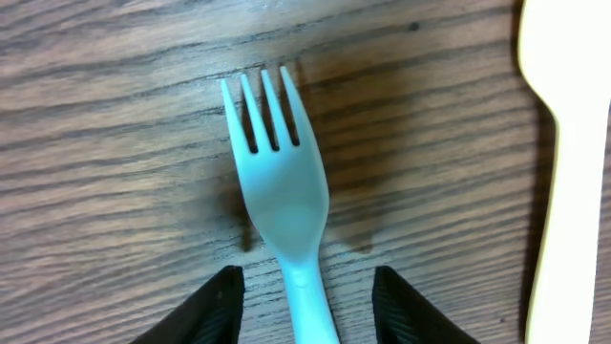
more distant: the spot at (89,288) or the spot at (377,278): spot at (89,288)
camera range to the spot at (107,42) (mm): 83
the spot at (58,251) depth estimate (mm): 105
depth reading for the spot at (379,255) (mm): 108
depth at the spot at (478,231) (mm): 106
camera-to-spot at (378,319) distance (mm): 87
